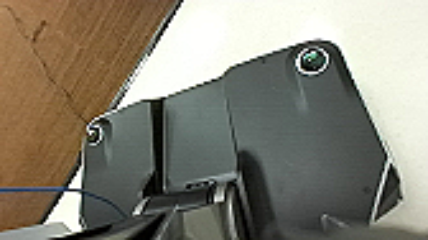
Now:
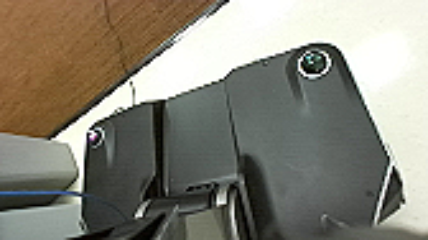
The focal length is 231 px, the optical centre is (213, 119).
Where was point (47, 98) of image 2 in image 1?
[25, 186]
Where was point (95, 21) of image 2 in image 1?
[52, 95]
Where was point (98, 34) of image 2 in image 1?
[58, 105]
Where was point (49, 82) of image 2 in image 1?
[24, 170]
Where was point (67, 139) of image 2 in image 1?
[59, 217]
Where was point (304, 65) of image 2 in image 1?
moved
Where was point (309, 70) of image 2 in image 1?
moved
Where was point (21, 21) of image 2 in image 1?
out of view
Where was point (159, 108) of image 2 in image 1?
on the gripper
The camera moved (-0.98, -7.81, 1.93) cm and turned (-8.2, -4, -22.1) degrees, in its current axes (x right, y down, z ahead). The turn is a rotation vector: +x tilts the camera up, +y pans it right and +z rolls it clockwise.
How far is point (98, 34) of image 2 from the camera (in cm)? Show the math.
Same point in image 1: (58, 105)
Lens distortion: small
Without the rotation = (58, 105) rotated by (8.2, 4, 22.1) degrees = (97, 19)
Disparity in y = 19 - 34 = -15 px
Pixels from centre = 19 - 119 = -100 px
Depth = (focal length * move down - pixels from centre * move ahead) / disparity = (231 * (-7.81) - (-100) * 1.93) / (-15) = (-1804.11 - (-193)) / (-15) = -1611.11 / (-15) = 107.4 cm
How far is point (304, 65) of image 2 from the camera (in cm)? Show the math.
Same point in image 1: it moved, so can't triangulate
Depth: about 44.1 cm
